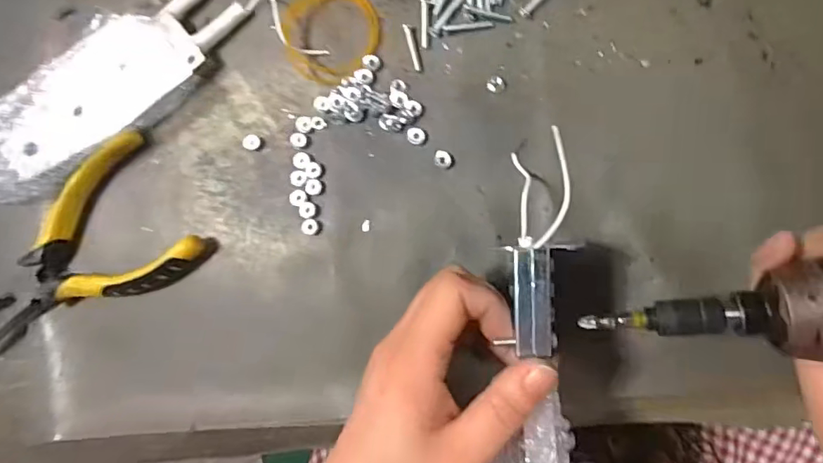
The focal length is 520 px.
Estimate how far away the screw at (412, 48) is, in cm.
29.4
